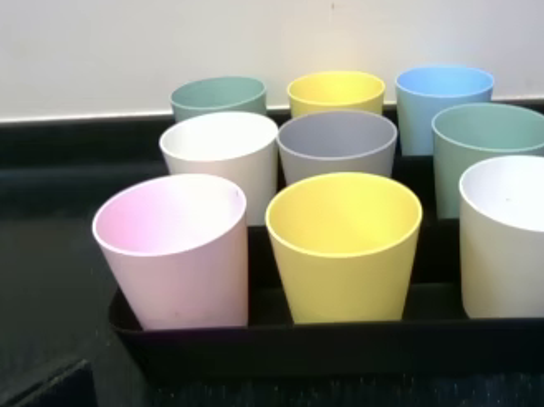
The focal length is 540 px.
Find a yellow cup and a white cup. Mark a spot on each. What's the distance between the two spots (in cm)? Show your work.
Yellow cup: pixel (343, 219), depth ≈ 29.2 cm
White cup: pixel (538, 205), depth ≈ 28.8 cm
Gap across the image ≈ 10.5 cm
Depth gap = 29.2 − 28.8 = 0.4 cm
Straight-line distance = √(gap across the image² + depth gap²) = √(10.5² + 0.4²) = 10.5 cm
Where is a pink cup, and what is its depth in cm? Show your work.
Pixel: (171, 224)
Edge pixels: (168, 178), (172, 328)
Apparent span = √((172 − 168)² + (328 − 178)²) = 150 px
Real span ≈ 7.9 cm
Depth = focal length × real span ÷ apparent span = 540 × 7.9 ÷ 150 = 28.4 cm
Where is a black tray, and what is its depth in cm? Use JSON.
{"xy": [435, 343], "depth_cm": 26.3}
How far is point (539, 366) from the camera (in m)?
0.276
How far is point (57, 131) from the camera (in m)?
0.492
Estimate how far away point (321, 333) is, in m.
0.258
